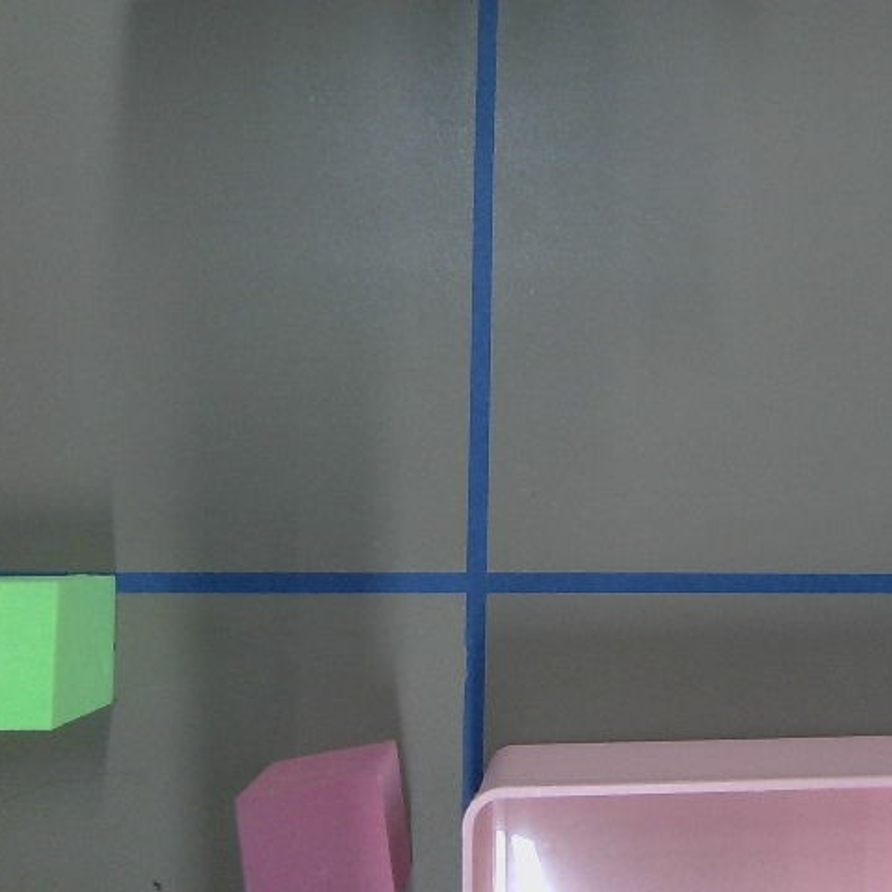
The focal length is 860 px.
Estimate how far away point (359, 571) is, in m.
0.42
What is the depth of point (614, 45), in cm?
45.5
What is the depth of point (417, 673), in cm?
42.0
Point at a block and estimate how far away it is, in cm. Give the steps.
Pixel: (30, 640)
Opposite edges: (30, 577), (30, 729)
Size in the image = 729 − 577 = 152 px
Real size ≈ 6.2 cm
Distance from the camera = focal length × real size ÷ size in the image = 860 × 6.2 ÷ 152 = 35.1 cm
